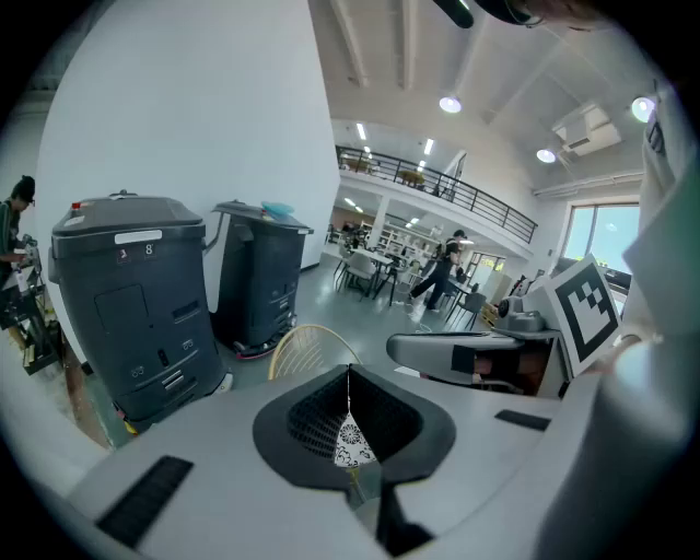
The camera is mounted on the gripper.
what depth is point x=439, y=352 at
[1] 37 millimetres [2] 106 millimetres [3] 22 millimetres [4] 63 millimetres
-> [2]
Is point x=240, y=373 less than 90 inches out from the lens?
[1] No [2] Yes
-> [2]
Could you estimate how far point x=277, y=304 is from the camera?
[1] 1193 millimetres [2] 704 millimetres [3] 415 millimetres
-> [1]
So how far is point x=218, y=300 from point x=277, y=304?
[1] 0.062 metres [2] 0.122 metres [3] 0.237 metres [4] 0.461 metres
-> [4]
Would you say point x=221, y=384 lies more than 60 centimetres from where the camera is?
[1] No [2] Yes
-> [2]
